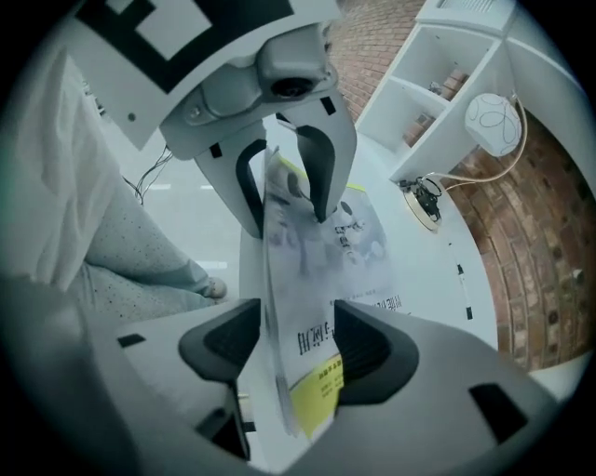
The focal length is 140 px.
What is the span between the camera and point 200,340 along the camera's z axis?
0.033 metres

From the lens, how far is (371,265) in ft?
0.525

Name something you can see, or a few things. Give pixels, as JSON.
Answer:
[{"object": "shelf", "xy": [438, 84]}]

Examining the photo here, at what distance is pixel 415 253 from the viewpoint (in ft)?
0.727

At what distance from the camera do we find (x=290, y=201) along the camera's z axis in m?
0.146

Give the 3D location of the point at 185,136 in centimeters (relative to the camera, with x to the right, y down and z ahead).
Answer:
(-7.3, -6.3, 6.6)

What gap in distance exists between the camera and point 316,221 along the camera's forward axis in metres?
0.159

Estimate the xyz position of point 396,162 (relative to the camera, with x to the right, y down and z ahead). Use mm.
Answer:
(364, -259, 423)

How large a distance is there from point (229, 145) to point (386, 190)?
13.12 inches

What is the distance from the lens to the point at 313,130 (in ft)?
0.321

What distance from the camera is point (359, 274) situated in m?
0.149

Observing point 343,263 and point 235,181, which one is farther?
point 343,263

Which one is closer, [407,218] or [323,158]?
[323,158]

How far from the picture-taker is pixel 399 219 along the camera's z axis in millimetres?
251

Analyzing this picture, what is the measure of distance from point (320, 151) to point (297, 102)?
1.89 inches

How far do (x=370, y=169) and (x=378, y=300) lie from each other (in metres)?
0.306

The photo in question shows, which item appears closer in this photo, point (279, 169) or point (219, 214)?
point (279, 169)

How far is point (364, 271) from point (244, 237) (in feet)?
0.465
